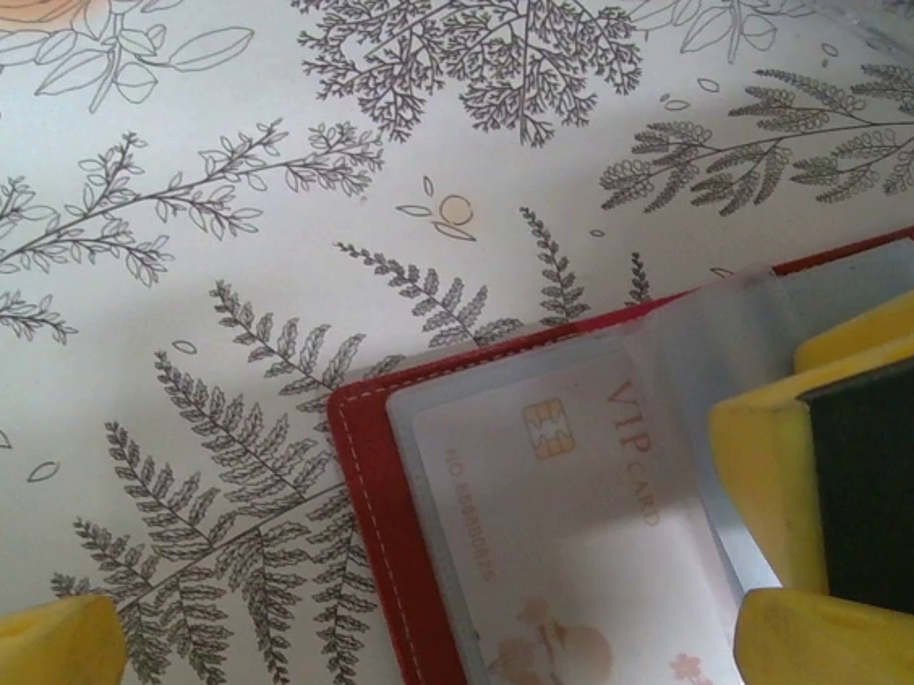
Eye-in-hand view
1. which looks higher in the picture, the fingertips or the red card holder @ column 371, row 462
the red card holder @ column 371, row 462
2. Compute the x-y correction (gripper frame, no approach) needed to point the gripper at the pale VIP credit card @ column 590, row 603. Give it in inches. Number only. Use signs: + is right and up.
+1.3, -1.0
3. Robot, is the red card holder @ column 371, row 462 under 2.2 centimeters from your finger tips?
nope
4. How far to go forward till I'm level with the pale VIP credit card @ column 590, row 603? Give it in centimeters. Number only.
2.9
